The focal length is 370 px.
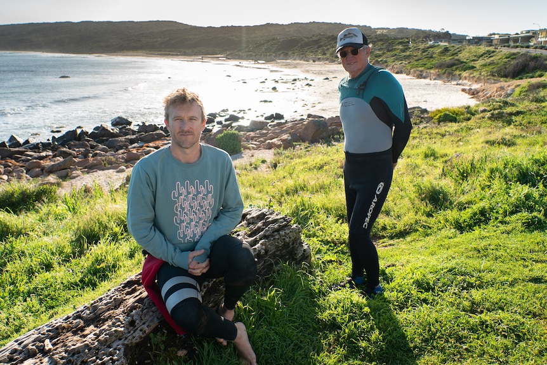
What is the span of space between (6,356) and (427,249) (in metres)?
4.01

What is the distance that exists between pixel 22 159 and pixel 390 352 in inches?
637

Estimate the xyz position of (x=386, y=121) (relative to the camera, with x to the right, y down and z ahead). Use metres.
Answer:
(1.00, -0.54, 3.30)

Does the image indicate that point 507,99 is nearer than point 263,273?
No

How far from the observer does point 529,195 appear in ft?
15.6

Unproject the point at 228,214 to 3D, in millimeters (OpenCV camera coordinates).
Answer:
(-359, 251, 2949)

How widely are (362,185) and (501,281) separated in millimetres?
1550

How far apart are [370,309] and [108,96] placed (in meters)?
34.8

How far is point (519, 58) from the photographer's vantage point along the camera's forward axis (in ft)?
86.1

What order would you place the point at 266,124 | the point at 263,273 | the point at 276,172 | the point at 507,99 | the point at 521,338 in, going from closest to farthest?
the point at 521,338, the point at 263,273, the point at 276,172, the point at 507,99, the point at 266,124

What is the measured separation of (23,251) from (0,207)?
129 inches

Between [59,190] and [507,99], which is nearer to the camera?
[59,190]

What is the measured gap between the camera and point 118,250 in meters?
4.59

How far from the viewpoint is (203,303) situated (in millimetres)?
2834

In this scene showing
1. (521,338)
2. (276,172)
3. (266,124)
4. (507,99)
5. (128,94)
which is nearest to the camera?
(521,338)

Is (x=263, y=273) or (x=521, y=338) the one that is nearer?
(x=521, y=338)

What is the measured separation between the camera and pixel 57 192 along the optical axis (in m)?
9.24

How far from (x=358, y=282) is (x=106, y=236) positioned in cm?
344

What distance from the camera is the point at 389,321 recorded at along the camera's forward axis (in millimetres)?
3086

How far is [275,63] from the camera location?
6650 cm

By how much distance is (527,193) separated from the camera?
4.80 m

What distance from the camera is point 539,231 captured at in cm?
413

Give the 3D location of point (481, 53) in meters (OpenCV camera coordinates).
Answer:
(19.91, -12.34, 35.75)
